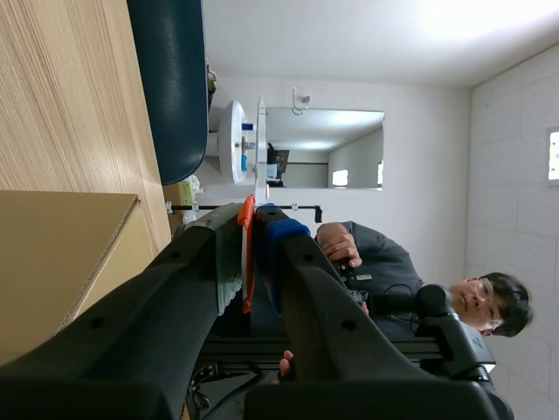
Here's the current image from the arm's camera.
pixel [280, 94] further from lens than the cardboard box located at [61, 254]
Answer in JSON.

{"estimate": true}

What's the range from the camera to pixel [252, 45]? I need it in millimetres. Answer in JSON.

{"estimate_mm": 2118}

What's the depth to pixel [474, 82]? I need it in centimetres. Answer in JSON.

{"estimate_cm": 256.8}

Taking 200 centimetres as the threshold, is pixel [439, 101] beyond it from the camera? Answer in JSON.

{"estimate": true}

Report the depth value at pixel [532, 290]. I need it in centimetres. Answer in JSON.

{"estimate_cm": 207.0}

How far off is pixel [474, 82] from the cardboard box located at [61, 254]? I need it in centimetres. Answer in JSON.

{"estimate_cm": 302.7}

